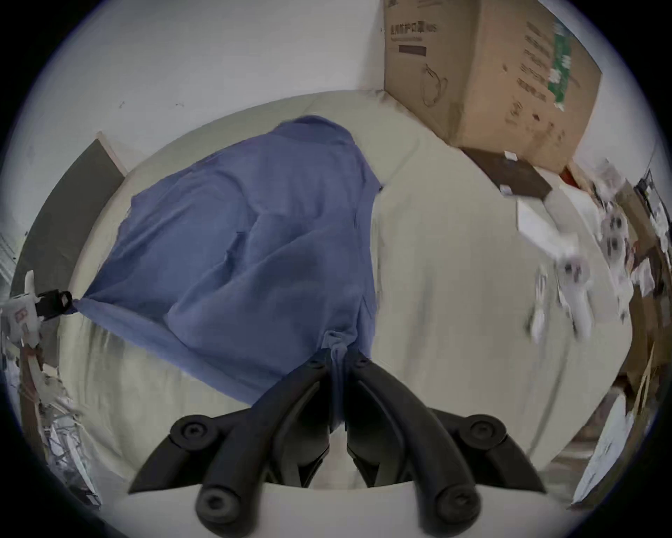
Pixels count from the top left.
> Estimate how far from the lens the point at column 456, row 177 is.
~10.8 inches
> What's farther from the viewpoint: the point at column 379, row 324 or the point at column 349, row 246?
the point at column 349, row 246
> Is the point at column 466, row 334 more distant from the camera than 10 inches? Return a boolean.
false
